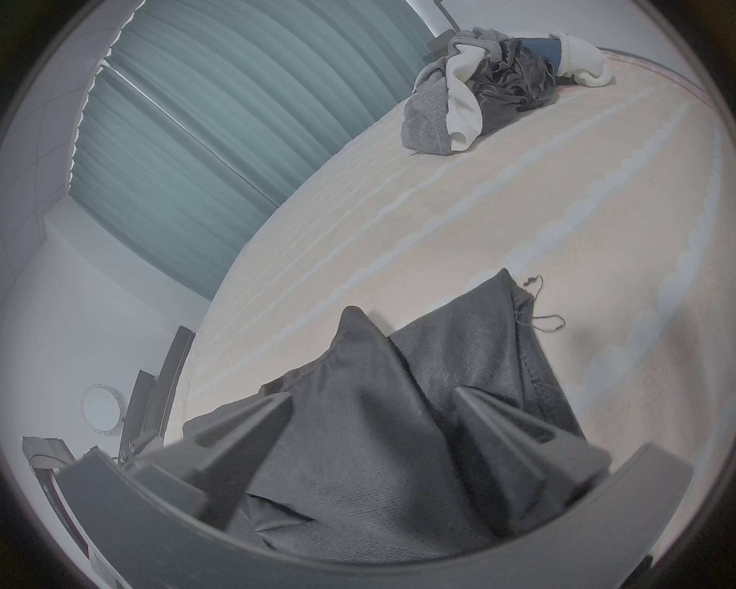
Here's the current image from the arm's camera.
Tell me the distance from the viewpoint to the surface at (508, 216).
0.117 m from the camera.
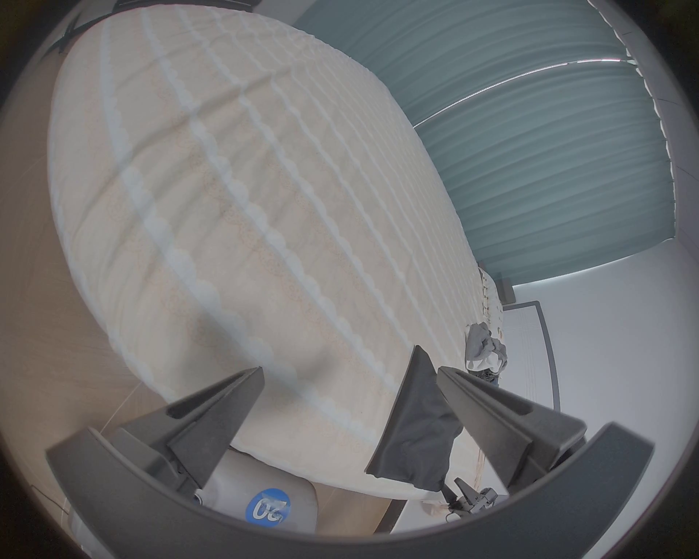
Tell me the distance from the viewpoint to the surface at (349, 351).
0.198 m from the camera.
